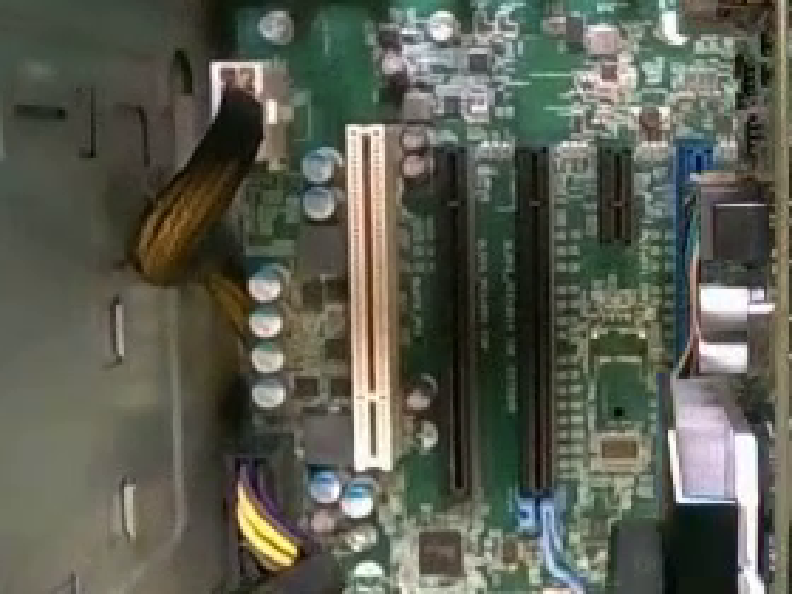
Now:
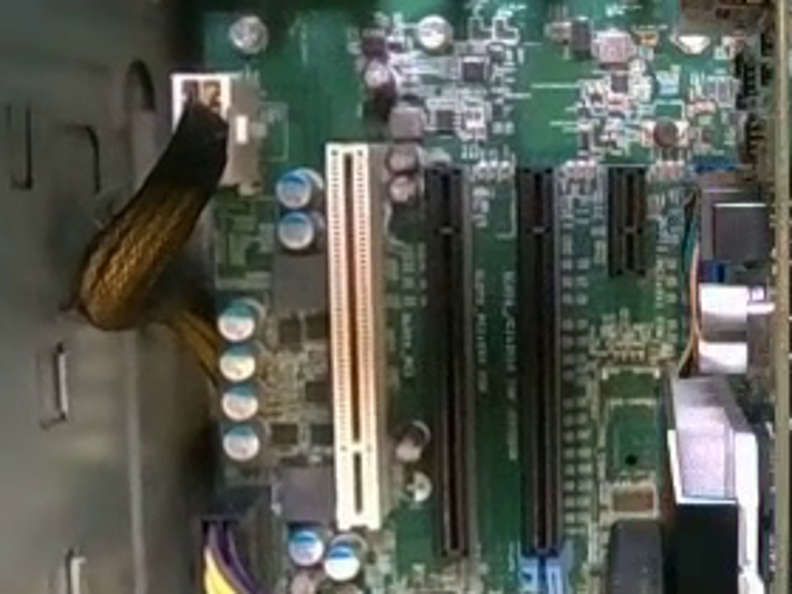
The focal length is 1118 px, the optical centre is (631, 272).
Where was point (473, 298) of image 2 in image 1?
[477, 265]
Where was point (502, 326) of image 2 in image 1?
[502, 290]
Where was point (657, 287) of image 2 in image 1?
[642, 255]
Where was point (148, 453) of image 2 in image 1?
[187, 399]
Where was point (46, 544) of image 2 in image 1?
[105, 470]
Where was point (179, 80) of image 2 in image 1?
[217, 67]
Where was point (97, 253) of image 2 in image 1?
[152, 216]
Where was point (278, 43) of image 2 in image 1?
[303, 35]
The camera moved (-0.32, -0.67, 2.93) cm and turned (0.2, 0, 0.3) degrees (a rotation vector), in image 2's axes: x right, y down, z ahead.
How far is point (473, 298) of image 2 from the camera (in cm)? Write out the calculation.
In image 1: (477, 265)
Lens distortion: small
Without the rotation = (477, 265) rotated by (-0.2, 0, -0.3) degrees = (477, 270)
Disparity in y = 270 − 298 = -28 px
Pixels from centre = 270 − 272 = -2 px
Depth = (focal length × move down − pixels from centre × move ahead) ÷ disparity = (1118 × (-0.67) − (-2) × 2.93) ÷ (-28) = (-749.06 − (-5.86)) ÷ (-28) = -743.2 ÷ (-28) = 26.5 cm
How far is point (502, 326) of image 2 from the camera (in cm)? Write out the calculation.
In image 1: (502, 290)
Lens distortion: small
Without the rotation = (502, 290) rotated by (-0.2, 0, -0.3) degrees = (502, 295)
Disparity in y = 295 − 326 = -31 px
Pixels from centre = 295 − 272 = 23 px
Depth = (focal length × move down − pixels from centre × move ahead) ÷ disparity = (1118 × (-0.67) − 23 × 2.93) ÷ (-31) = (-749.06 − 67.39) ÷ (-31) = -816.45 ÷ (-31) = 26.3 cm
